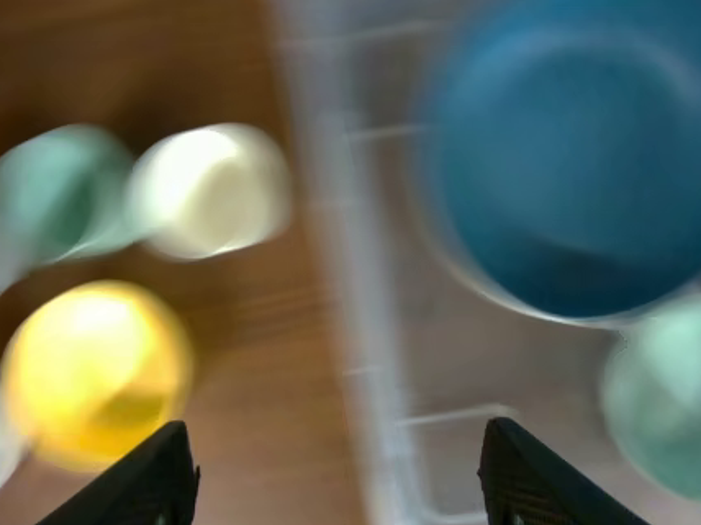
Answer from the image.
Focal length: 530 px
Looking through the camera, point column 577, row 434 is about 36.9 centimetres away.
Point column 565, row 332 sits 37.2 centimetres from the camera.
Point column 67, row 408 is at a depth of 38.9 centimetres.
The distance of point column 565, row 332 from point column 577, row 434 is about 7.1 centimetres.
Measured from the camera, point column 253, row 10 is 39.6 centimetres away.
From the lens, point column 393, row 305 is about 38.2 centimetres away.
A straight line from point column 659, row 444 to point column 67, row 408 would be 41.7 centimetres long.
